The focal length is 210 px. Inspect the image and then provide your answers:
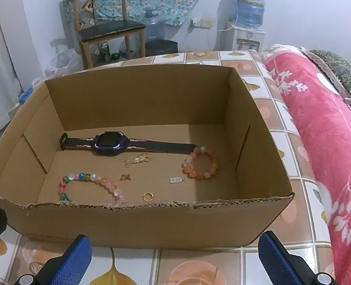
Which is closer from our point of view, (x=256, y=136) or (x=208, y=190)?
(x=256, y=136)

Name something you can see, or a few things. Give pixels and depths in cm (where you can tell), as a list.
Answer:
- tiny butterfly charm (126, 177): 28.6 cm
- orange bead bracelet (202, 165)
- dark watch (110, 144): 31.1 cm
- gold ring (147, 196)
- small silver tag (175, 180): 28.2 cm

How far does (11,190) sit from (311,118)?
523 mm

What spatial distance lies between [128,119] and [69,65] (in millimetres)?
1361

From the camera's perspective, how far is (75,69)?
4.589ft

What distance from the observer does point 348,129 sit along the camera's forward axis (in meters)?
0.327

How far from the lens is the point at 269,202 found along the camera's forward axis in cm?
14.0

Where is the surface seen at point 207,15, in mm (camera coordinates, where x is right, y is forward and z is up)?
(273, 1592, 1117)

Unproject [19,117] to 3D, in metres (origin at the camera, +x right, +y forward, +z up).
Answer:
(-0.206, 0.227, 0.043)

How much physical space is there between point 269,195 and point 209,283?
0.113 metres

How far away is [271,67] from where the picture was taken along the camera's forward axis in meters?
0.564

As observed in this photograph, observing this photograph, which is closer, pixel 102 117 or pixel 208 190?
pixel 208 190

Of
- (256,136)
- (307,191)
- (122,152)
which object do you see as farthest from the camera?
(122,152)

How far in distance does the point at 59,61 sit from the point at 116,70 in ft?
5.066

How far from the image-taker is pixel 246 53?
582mm

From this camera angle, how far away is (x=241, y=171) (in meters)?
0.261

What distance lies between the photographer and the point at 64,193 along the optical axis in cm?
25.8

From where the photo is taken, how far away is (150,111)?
1.131ft
